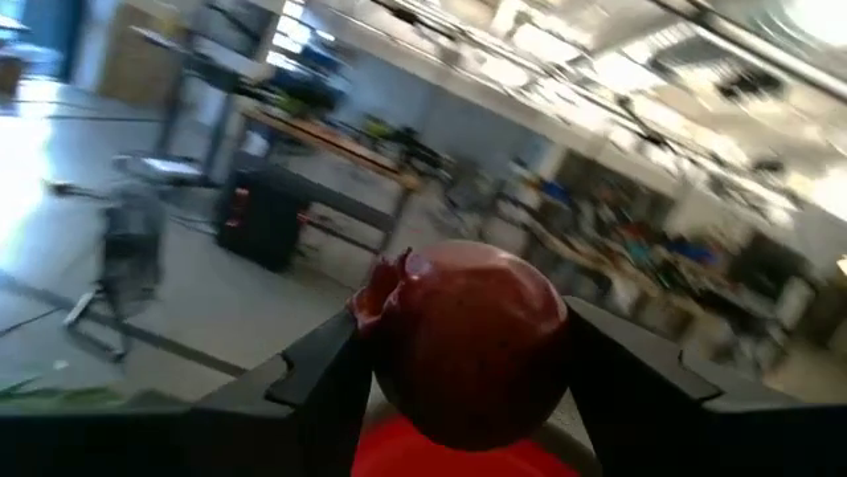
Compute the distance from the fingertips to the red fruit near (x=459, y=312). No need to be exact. Approximately 24 mm
